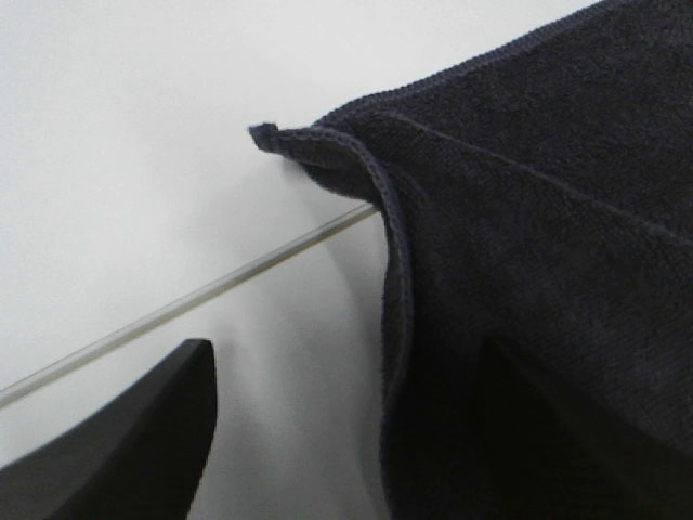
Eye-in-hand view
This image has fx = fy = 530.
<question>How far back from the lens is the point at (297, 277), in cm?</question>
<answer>15.1 cm.</answer>
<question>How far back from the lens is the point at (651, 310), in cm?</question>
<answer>13.6 cm.</answer>
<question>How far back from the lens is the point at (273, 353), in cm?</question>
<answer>14.1 cm.</answer>
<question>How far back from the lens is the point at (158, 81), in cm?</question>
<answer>18.7 cm.</answer>
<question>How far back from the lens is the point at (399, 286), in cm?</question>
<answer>14.1 cm.</answer>
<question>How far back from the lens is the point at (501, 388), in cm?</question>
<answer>10.4 cm.</answer>
